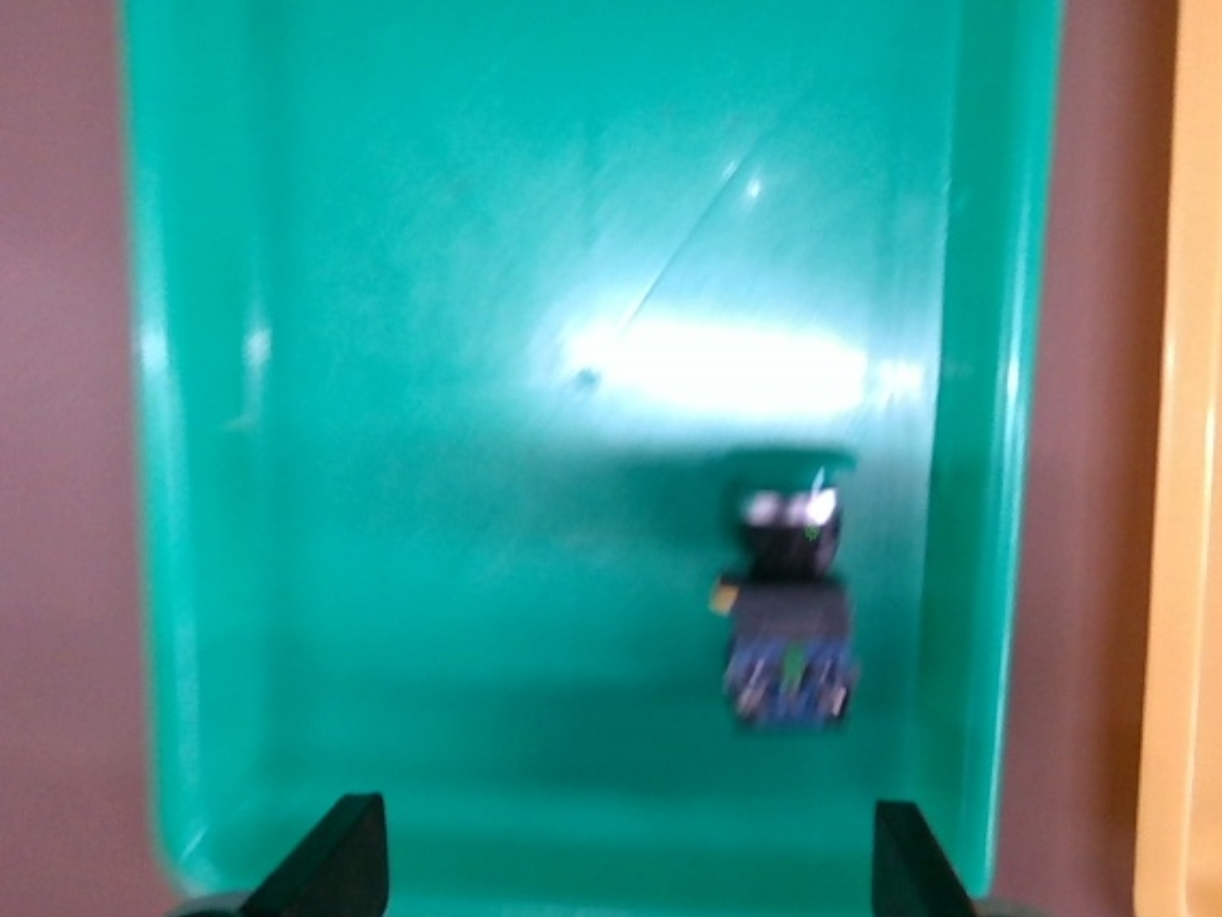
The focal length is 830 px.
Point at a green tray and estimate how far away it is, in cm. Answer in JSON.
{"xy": [430, 430], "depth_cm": 25.8}
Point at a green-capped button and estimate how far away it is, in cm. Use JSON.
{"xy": [787, 610], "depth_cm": 23.0}
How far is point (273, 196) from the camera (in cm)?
25.2
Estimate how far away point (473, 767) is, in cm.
27.0
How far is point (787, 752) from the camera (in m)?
0.27
